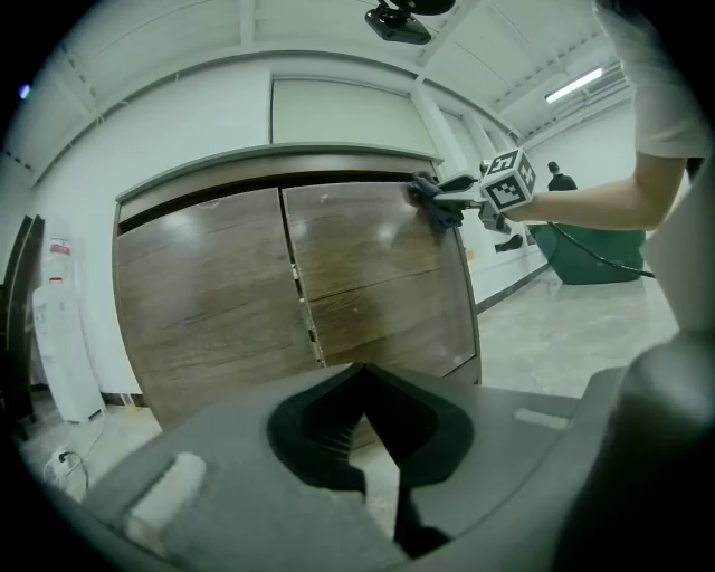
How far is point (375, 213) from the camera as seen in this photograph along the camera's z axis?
0.31 m

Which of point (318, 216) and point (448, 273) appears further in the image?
point (448, 273)

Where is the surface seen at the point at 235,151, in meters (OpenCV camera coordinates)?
(-0.223, -0.238, 0.216)

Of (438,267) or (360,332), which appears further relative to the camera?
(438,267)

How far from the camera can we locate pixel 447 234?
14.23 inches

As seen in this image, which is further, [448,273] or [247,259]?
[448,273]

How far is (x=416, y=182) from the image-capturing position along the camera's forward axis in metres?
0.33

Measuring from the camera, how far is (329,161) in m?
0.28

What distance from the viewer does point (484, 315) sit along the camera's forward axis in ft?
3.48

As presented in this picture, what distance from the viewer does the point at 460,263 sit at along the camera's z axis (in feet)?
1.20

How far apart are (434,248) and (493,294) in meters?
1.28

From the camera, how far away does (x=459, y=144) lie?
148.7 cm

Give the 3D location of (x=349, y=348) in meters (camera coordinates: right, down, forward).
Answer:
(-0.016, 0.113, 0.280)

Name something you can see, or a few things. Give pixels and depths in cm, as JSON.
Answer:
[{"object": "dark blue cloth", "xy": [430, 200], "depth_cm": 32.6}]

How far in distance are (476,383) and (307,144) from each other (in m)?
0.70

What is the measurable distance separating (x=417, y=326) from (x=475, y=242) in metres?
1.36

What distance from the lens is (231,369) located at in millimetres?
218

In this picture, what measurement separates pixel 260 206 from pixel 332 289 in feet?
0.62
